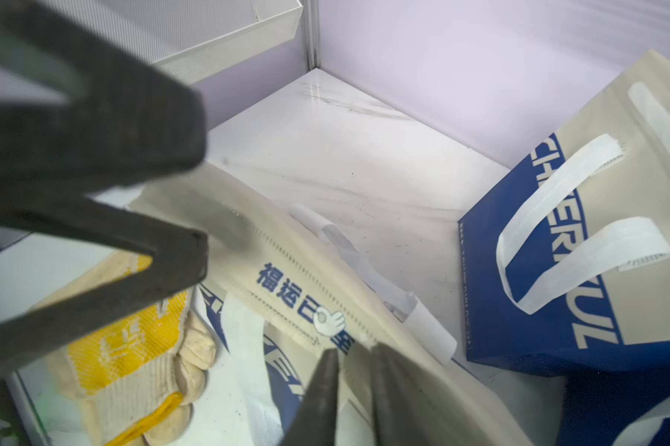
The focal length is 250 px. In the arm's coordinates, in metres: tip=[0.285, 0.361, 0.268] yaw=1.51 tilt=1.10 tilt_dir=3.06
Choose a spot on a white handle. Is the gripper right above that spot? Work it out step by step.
White handle: pixel (629, 244)
Going straight down, the gripper lands at: (354, 361)
Gap right in the picture ~ 0.171 m
Gap up in the picture ~ 0.066 m
Picture right, in the arm's axes = (cos(yaw), sin(yaw)) = (cos(1.51), sin(1.51)) = (0.061, 0.998)
Picture up, in the arm's axes = (-sin(yaw), cos(yaw)) = (-0.998, 0.061)
Move = gap right * picture right + gap up * picture up = 0.171 * (0.061, 0.998) + 0.066 * (-0.998, 0.061) = (-0.055, 0.175) m
Goal = tip + move = (0.285, 0.361) + (-0.055, 0.175) = (0.230, 0.536) m
Length of the move = sqrt((-0.055)**2 + 0.175**2) = 0.183 m
Lined up (within 0.02 m)? 0.183 >= 0.02, so no
